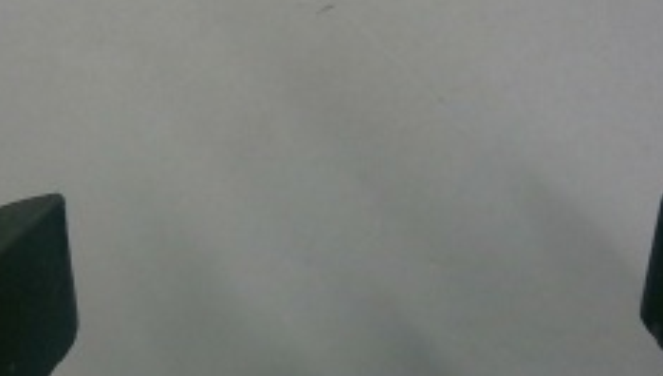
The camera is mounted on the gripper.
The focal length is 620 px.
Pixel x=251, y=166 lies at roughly 15 centimetres from the camera.
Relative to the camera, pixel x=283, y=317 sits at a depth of 14 centimetres.
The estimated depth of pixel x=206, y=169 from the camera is 15 centimetres.
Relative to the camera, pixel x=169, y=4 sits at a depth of 17 centimetres.
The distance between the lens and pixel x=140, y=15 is 17 centimetres.
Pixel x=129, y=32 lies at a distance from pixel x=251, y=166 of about 6 centimetres.
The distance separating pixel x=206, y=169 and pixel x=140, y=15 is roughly 5 centimetres.
